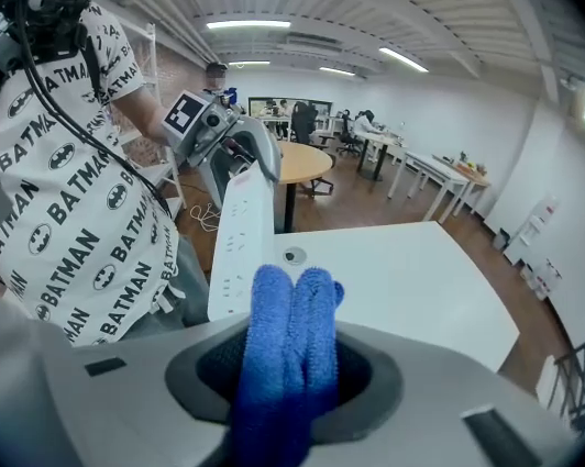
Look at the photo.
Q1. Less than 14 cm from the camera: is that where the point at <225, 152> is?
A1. nope

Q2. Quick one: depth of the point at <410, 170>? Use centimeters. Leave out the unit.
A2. 376.7

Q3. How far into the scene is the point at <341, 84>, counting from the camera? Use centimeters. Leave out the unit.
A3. 427.2

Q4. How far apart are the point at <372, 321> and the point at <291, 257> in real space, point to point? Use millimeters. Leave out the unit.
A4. 253

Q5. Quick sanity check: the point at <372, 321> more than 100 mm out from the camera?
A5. yep

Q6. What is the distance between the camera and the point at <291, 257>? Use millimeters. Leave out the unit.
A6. 447

